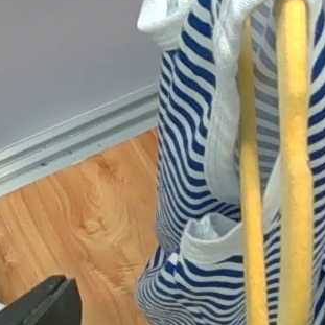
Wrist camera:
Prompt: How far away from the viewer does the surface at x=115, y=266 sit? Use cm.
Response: 58.0 centimeters.

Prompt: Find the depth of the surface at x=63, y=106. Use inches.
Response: 27.3 inches.

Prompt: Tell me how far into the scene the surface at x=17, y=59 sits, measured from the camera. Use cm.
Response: 61.7 centimeters.

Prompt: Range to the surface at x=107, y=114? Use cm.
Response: 70.3 centimeters.

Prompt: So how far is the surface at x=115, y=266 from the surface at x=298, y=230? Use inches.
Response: 18.4 inches.

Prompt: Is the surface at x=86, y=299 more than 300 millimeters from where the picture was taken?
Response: Yes.

